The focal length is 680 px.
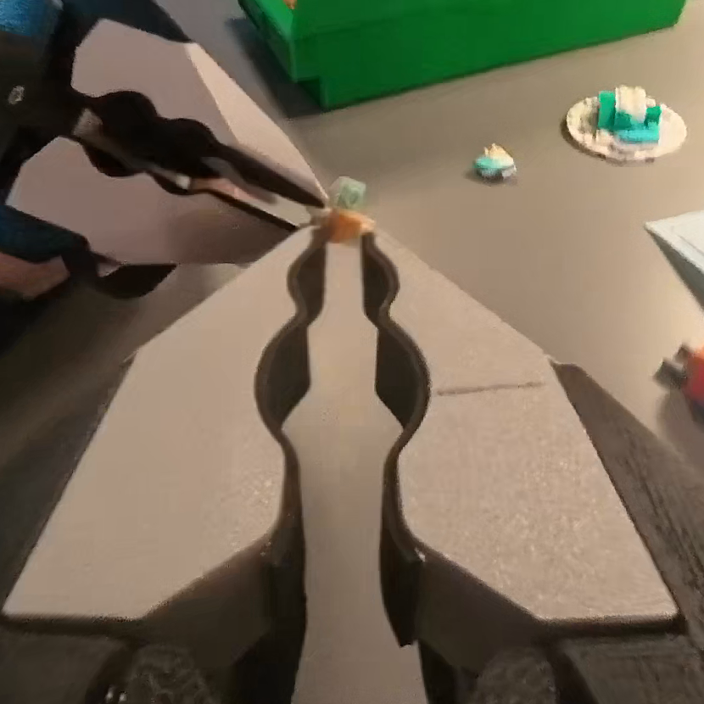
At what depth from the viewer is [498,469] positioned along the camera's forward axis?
81mm

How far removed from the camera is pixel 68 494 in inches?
3.08

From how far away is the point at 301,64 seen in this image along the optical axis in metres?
0.39

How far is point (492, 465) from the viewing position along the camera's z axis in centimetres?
8.2

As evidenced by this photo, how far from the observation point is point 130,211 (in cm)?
17.6
